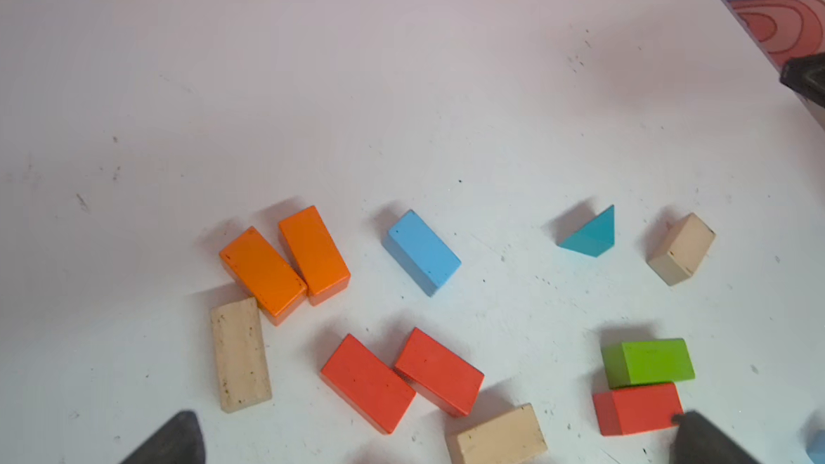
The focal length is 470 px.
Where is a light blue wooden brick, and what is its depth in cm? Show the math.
Pixel: (421, 252)
Edges: (395, 225), (446, 280)
Span in pixels = sqrt((446 - 395)**2 + (280 - 225)**2) = 75 px
Physical span ~ 5.6 cm
Depth = focal length * physical span / span in pixels = 470 * 5.6 / 75 = 35.1 cm
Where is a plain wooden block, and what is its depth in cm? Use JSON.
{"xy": [500, 443], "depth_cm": 31.3}
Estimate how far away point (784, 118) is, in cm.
59.1
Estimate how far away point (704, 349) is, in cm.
41.6
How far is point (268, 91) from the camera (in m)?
0.425
